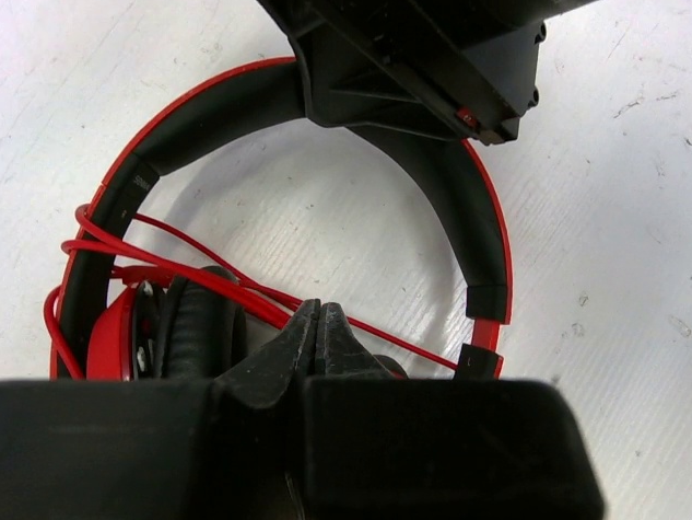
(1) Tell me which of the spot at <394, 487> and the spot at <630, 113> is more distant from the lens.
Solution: the spot at <630, 113>
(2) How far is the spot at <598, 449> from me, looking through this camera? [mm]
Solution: around 216 mm
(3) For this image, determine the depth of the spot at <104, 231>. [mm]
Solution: around 150 mm
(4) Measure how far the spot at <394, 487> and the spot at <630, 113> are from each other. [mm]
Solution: around 261 mm
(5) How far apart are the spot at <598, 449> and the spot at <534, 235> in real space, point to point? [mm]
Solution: around 112 mm
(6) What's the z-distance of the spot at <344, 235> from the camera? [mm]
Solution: around 217 mm
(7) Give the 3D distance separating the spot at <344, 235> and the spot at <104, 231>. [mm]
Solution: around 109 mm
